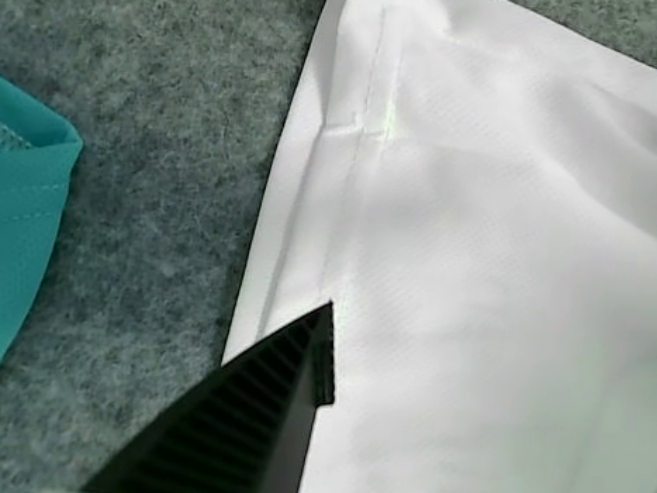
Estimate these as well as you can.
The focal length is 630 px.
Seen from the camera, the surface at [583, 388] lies at a depth of 17.5 cm.
The camera is separated from the surface at [56, 416] by 16.0 cm.
The vector from the surface at [369, 396] to the surface at [179, 65] has a length of 10.3 cm.
Along the camera's viewing axis, the surface at [369, 396] is 16.8 cm out.
Relative to the camera, the surface at [574, 110] sits at a depth of 18.8 cm.
